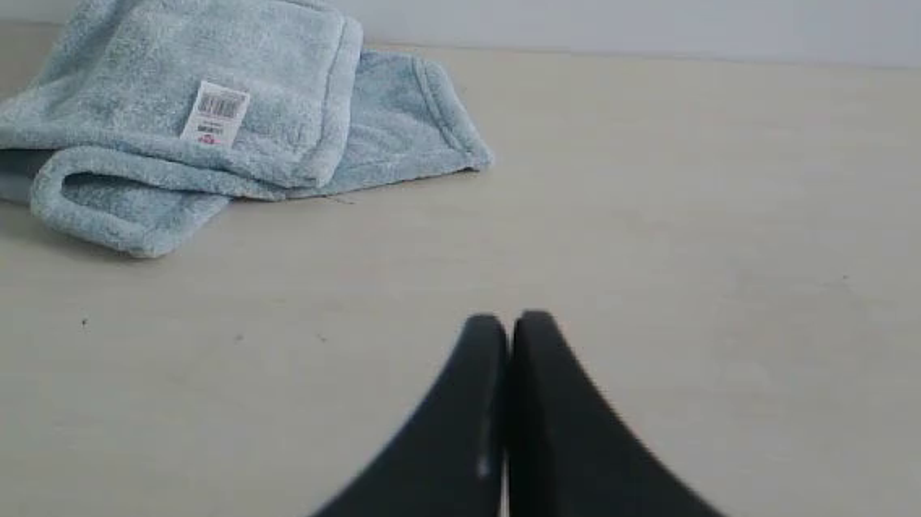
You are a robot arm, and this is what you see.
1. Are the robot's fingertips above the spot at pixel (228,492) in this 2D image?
yes
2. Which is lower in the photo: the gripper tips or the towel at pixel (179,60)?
the gripper tips
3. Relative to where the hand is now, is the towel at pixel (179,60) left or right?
left
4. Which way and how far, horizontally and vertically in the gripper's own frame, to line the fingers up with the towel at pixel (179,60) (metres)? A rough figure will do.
0.20 metres to the left / 0.04 metres down
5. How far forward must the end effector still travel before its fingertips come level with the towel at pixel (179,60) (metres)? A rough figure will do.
0.38 metres
